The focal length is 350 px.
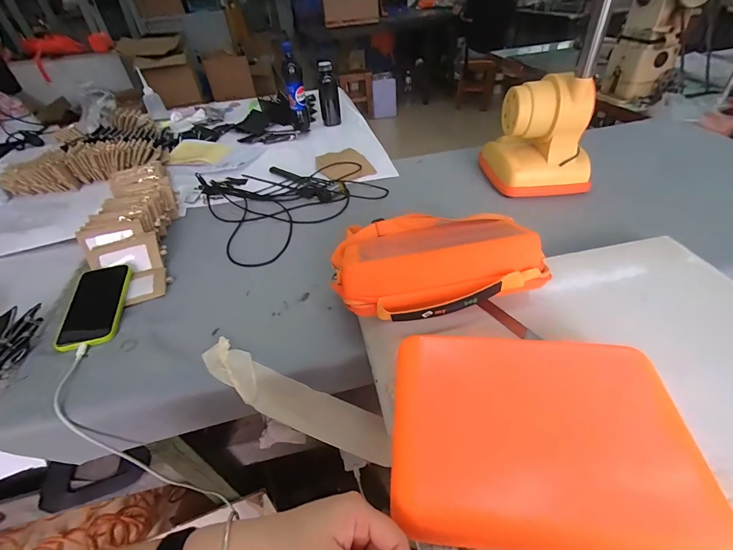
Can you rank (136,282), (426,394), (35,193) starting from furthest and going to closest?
(35,193), (136,282), (426,394)

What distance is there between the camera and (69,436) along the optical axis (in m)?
0.454

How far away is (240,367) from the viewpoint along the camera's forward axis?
46.0 cm

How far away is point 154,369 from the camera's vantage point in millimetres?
490

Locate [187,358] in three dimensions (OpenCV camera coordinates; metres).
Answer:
(-0.262, 0.122, 0.508)

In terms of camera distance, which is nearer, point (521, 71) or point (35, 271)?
point (35, 271)

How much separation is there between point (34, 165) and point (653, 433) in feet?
4.332

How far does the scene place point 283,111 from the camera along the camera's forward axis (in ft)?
3.963

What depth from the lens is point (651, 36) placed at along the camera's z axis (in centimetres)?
114.6

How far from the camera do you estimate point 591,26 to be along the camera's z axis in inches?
22.97

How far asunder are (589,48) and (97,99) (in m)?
1.340

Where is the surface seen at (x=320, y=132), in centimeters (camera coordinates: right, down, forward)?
(-15.4, -47.4, 114.9)

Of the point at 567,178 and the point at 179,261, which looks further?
the point at 567,178

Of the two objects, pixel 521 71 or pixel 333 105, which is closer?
pixel 333 105

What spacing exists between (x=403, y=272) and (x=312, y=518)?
0.274 m

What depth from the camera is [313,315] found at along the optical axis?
21.33 inches

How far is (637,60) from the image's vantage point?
1202 mm

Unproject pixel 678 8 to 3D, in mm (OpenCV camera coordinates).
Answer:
(973, -832, 1081)

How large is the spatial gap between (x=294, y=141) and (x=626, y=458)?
1088 millimetres

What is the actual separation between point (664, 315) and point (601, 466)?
1.201 ft

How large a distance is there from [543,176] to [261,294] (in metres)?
0.631

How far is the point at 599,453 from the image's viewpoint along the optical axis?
315mm

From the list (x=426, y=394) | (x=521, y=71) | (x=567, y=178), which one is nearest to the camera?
(x=426, y=394)
